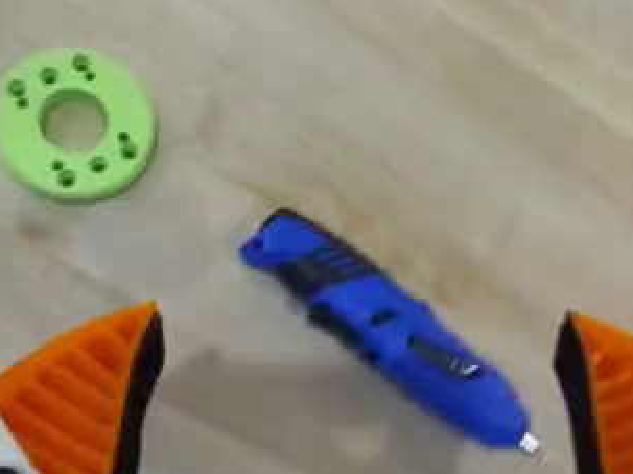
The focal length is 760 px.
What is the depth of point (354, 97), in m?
0.50
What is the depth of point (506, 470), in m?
0.49
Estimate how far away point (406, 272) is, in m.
0.49
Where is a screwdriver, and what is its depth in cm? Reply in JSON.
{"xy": [379, 320], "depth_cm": 44.3}
